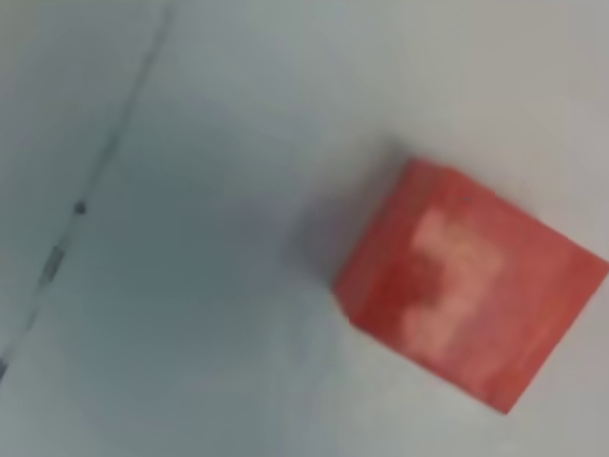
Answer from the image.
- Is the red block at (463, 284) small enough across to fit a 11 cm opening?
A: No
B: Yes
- B
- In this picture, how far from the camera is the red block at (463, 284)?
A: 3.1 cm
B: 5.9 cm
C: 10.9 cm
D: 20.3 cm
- D
